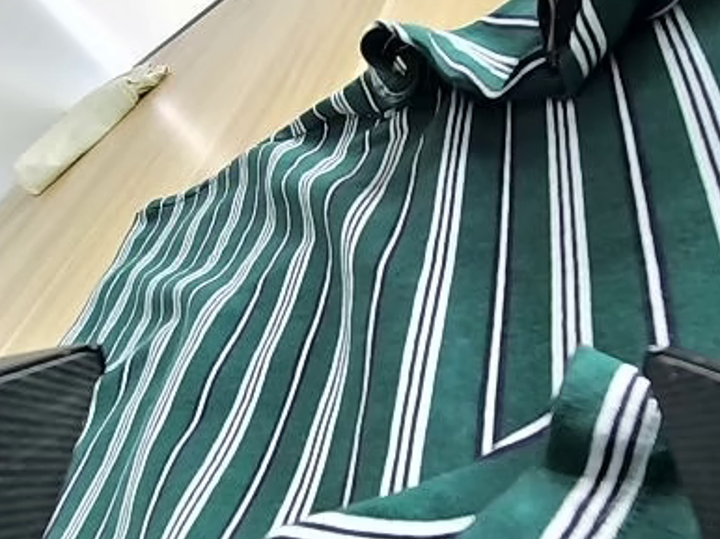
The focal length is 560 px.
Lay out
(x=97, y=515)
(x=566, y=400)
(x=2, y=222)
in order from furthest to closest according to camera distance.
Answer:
(x=2, y=222) > (x=97, y=515) > (x=566, y=400)

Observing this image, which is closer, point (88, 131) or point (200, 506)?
point (200, 506)

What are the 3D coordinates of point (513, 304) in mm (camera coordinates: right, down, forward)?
(45, 10, 163)

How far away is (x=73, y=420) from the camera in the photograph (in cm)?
8.3

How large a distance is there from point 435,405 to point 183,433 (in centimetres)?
12.0

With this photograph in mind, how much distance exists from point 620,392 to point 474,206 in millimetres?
101

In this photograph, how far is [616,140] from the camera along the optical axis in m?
0.180

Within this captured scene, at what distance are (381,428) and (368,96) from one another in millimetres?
185

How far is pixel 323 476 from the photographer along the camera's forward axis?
16.5 cm

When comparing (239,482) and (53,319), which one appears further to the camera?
(53,319)

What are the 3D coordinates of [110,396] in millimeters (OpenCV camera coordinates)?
(-124, 64, 280)

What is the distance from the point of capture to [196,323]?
0.899ft

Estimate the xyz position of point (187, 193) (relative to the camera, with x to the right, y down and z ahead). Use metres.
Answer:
(-0.118, -0.052, 0.389)

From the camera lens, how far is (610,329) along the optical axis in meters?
0.140

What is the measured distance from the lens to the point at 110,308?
0.349m

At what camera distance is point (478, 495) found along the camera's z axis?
12.6cm

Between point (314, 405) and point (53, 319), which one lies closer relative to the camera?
point (314, 405)

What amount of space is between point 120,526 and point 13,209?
617 millimetres

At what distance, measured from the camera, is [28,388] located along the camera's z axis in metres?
0.073

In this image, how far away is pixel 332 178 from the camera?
27.7cm

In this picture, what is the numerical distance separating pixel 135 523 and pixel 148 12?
82.9cm

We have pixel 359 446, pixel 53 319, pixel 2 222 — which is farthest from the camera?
pixel 2 222

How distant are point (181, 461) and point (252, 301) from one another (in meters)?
0.077
